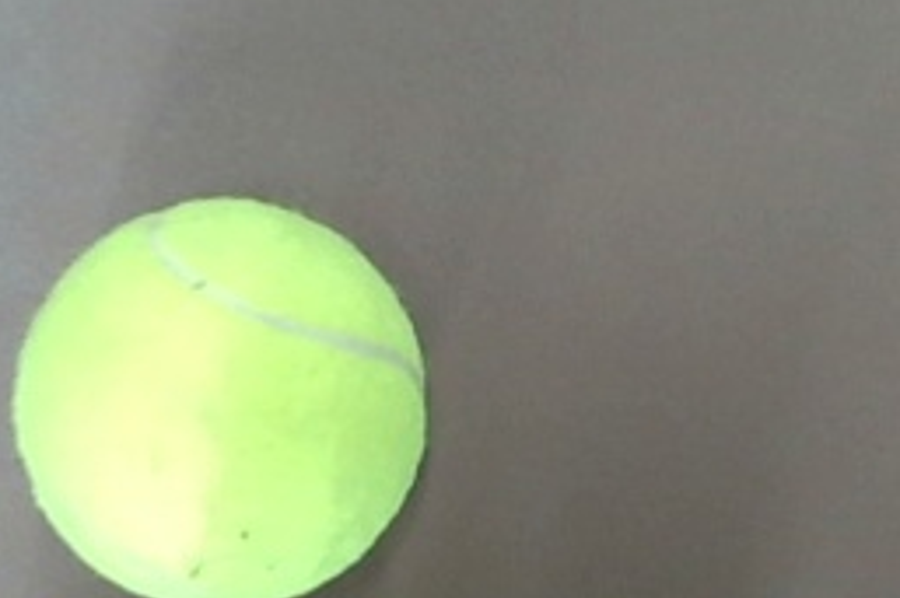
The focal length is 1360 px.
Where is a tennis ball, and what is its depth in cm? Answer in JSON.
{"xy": [222, 382], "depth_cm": 20.0}
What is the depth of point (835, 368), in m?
0.265
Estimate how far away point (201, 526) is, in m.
0.204
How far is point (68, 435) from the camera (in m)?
0.206
